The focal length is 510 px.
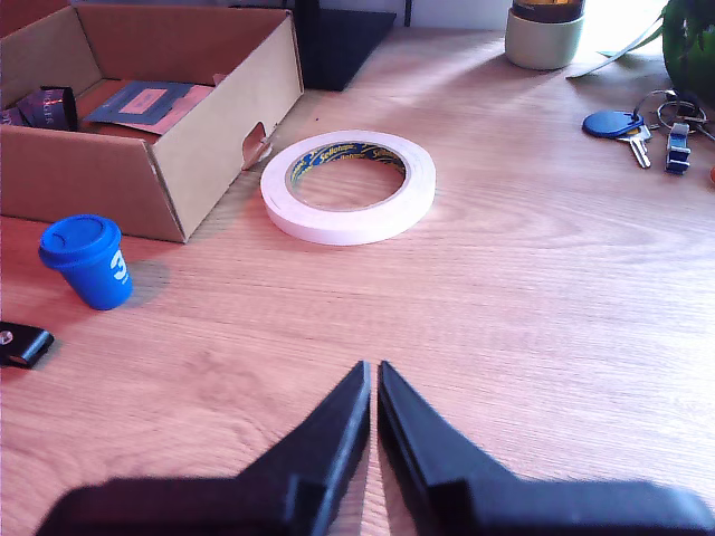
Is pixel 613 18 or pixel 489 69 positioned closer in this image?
pixel 489 69

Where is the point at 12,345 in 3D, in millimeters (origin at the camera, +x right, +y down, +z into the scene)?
(-165, 37, 240)

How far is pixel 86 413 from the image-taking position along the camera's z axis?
0.736ft

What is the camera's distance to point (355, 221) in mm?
293

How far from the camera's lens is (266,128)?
0.380m

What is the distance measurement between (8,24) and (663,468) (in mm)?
593

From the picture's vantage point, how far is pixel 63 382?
0.237m

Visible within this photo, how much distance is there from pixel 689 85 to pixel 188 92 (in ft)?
1.342

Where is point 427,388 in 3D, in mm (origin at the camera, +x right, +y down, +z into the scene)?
(28, 53, 225)

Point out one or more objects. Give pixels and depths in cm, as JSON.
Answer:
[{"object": "laser pointer", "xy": [48, 106], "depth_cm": 37.5}, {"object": "plant pot", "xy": [544, 34], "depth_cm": 43.5}, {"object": "white tape roll", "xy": [349, 184], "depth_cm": 34.1}]

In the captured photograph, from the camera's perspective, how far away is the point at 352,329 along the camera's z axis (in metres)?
0.251

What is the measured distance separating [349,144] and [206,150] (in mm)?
101

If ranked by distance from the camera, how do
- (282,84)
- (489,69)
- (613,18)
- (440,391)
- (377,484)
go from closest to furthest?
(377,484)
(440,391)
(282,84)
(489,69)
(613,18)

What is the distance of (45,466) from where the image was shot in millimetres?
208

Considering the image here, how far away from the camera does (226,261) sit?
0.957 ft

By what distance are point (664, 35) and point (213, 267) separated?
0.382 metres

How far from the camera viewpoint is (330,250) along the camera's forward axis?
294 millimetres

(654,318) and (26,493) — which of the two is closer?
(26,493)
